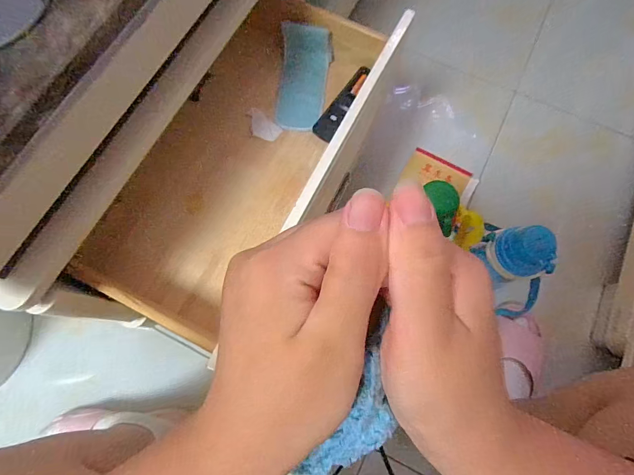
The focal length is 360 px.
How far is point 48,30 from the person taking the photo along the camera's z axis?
28.3 cm

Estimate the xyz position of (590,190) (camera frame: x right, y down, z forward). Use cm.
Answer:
(61.9, -10.6, 79.5)

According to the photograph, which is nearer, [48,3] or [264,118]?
[48,3]

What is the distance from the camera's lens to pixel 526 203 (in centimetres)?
81.3

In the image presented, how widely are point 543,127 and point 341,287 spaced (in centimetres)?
87.7

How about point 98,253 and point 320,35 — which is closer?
point 98,253

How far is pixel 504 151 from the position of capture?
0.798 m

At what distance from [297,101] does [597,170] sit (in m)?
0.697

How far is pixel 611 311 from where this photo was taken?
608 millimetres

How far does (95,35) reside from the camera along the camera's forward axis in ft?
0.955

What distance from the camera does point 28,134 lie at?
281mm

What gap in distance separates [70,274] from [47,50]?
0.217 meters

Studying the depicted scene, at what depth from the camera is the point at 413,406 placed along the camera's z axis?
12.7cm

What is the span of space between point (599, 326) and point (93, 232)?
792mm

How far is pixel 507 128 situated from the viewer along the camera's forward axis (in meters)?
0.789

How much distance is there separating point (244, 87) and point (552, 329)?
748 mm

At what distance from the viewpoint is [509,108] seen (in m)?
0.788

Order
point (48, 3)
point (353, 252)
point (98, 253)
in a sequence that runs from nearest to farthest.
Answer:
point (353, 252)
point (48, 3)
point (98, 253)

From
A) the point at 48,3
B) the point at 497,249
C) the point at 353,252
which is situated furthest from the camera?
the point at 497,249

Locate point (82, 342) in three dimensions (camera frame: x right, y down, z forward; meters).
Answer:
(-0.462, 0.207, 0.712)

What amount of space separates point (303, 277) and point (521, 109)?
0.855 meters

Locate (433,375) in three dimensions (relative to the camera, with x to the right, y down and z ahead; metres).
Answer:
(0.040, 0.048, 0.122)
